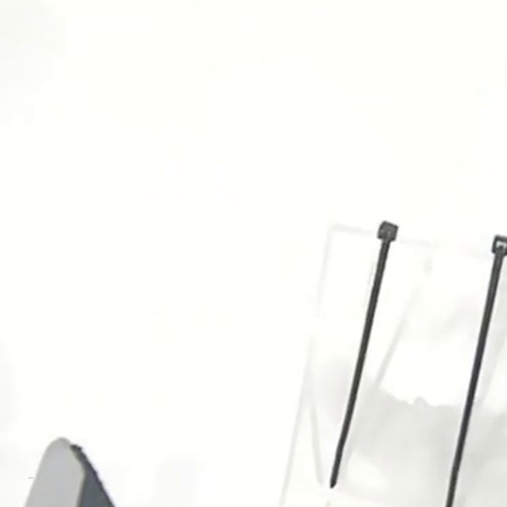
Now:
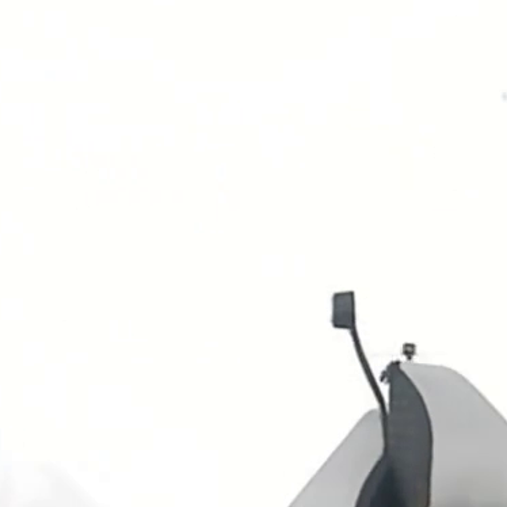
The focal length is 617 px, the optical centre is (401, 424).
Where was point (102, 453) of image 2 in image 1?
out of view
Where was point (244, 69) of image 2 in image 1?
out of view
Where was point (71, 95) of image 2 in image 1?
out of view
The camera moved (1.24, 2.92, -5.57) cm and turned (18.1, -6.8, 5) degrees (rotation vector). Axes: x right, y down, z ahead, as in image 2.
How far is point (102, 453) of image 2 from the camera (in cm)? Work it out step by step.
In image 1: out of view, so can't triangulate
Estimated depth ≈ 31.7 cm
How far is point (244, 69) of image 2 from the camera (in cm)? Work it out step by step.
In image 1: out of view, so can't triangulate
Estimated depth ≈ 32.1 cm
